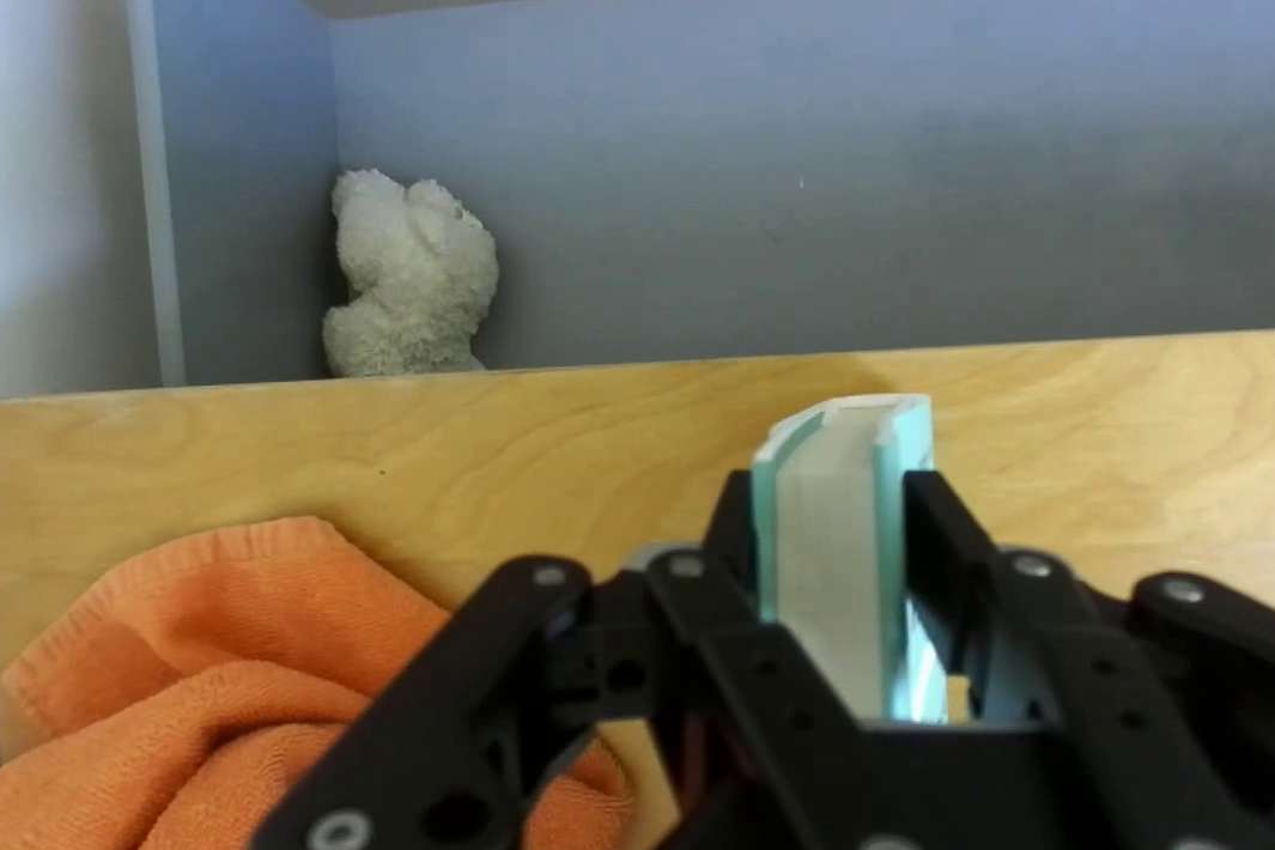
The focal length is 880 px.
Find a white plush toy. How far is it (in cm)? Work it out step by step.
Location: (413, 242)
Endpoints: (344, 272), (496, 284)
Apparent span = √((496 - 344)² + (284 - 272)²) = 152 px
Real span ≈ 8.3 cm
Distance = focal length × real span / apparent span = 880 × 8.3 / 152 = 48.1 cm
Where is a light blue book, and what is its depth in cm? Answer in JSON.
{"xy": [855, 613], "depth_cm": 16.6}
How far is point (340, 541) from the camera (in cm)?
31.1
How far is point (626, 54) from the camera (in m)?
0.517
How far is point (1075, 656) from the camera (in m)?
0.102
